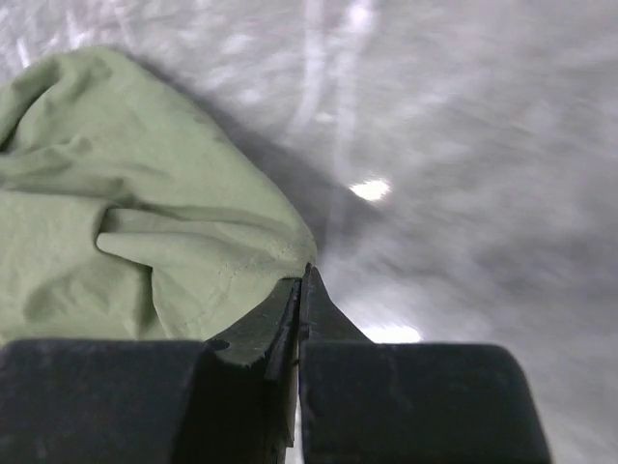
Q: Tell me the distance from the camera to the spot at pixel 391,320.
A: 20.4 cm
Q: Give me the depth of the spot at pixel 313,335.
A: 8.2 cm
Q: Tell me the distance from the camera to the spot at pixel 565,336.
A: 17.2 cm
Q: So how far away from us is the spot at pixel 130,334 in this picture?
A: 25.7 cm
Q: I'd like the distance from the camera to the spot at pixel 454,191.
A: 18.7 cm
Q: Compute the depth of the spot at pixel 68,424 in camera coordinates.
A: 3.0 cm
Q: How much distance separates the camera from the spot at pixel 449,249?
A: 19.0 cm
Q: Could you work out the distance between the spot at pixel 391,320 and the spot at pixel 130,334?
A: 17.7 cm
